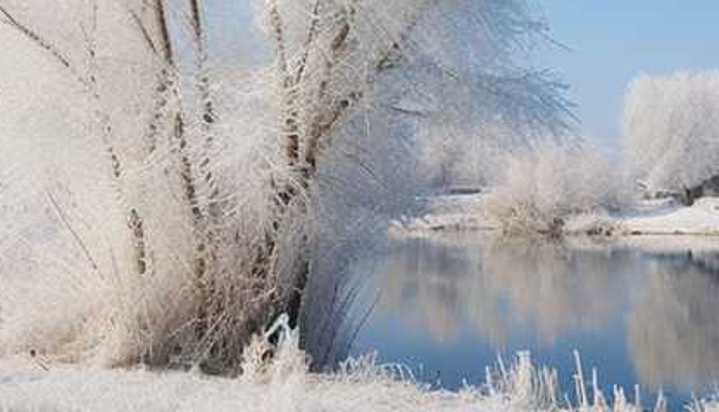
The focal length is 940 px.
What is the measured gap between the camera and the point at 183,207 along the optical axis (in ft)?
23.8

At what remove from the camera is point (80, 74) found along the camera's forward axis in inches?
287

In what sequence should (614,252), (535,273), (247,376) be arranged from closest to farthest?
(247,376)
(535,273)
(614,252)

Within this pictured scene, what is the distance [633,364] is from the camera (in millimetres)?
12292

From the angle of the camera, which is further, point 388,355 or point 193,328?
point 388,355

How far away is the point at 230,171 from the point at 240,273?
0.91 metres

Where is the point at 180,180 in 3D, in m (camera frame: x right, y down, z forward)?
(-1.36, -0.20, 7.20)

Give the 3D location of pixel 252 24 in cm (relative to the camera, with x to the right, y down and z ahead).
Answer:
(-84, -143, 745)

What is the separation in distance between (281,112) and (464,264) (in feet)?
68.9

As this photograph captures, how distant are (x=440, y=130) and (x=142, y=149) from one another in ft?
7.92

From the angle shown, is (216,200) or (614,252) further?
(614,252)

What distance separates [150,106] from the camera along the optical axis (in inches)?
284

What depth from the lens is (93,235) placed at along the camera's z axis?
7366 mm

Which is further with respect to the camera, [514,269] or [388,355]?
[514,269]

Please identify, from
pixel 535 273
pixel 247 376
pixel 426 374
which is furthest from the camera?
pixel 535 273

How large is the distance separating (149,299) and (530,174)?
40028mm

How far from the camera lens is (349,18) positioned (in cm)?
697

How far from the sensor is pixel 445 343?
44.1 feet

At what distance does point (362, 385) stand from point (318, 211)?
5.64 ft

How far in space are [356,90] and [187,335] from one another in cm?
229

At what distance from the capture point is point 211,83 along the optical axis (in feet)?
23.1

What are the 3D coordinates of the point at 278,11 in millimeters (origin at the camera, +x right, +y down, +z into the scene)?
(-587, -1418, 6859)

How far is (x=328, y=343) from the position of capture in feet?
27.8
